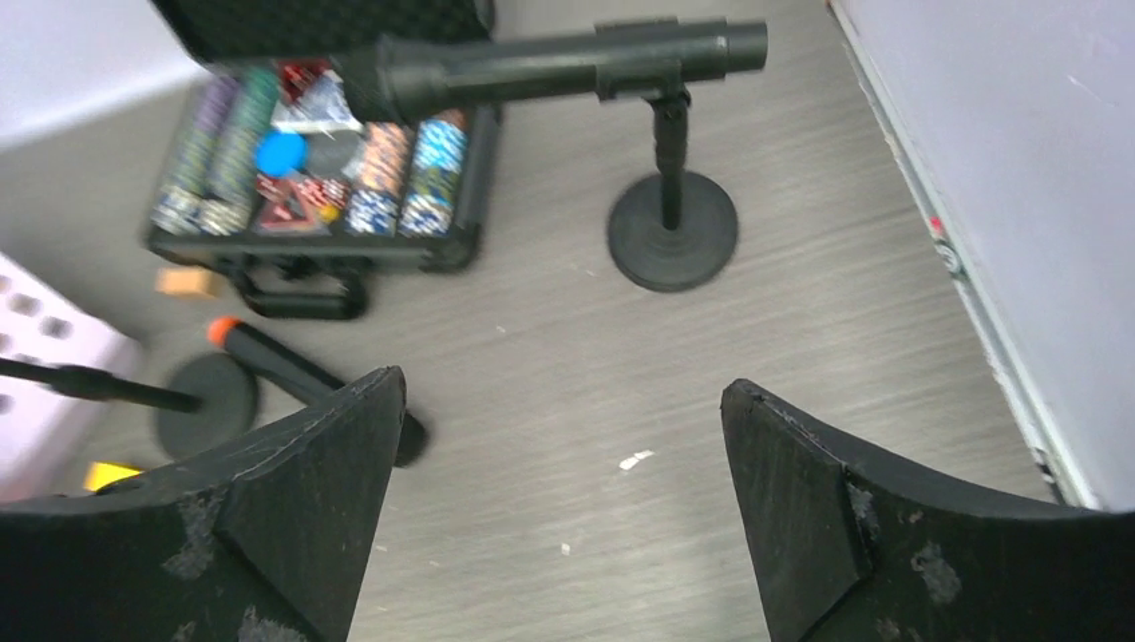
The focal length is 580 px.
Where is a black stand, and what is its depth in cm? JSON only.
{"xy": [672, 226], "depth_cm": 49.3}
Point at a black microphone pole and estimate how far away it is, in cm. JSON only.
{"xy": [632, 60], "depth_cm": 30.0}
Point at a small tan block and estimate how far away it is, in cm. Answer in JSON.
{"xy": [182, 281], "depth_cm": 57.5}
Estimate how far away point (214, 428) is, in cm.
52.8
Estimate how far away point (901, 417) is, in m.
0.440
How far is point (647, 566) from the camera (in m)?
0.443
